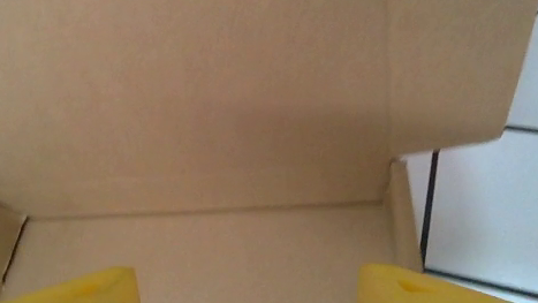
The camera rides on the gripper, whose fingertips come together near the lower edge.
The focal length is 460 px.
Estimate how much forward motion is left before the fingertips come level with the box near (180, 53). [centimeters] Tell me briefly.
11.3 cm from the fingertips.
The gripper needs to line up with the box near (180, 53); what side-to-side move does that take in centimeters? Tell me briefly.
Should be 2.6 cm to the left.
